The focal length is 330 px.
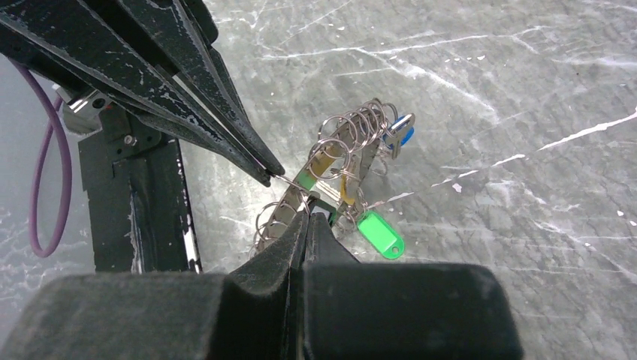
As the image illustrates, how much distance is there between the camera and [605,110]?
27.3cm

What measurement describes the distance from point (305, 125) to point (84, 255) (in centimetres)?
28.0

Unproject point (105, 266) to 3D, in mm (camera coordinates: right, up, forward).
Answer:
(-231, -93, 341)

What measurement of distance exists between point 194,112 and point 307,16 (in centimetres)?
28.9

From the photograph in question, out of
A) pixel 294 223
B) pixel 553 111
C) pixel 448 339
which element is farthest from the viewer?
pixel 553 111

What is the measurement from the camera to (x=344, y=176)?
0.18m

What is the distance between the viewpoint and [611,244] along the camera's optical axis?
25.1 centimetres

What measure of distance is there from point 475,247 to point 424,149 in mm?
95

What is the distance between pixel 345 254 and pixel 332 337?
0.211ft

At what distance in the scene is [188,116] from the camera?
0.12 meters

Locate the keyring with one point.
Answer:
[353,124]

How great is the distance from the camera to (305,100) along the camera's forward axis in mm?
339

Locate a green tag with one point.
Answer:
(379,235)

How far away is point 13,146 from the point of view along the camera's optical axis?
41.4 cm

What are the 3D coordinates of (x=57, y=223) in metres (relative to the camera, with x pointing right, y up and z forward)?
(-0.302, -0.050, 0.364)

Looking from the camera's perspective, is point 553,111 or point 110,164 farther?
point 110,164

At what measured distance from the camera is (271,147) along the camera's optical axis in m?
0.34

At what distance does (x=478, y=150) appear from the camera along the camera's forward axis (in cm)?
28.9

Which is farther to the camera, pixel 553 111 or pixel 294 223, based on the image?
pixel 553 111
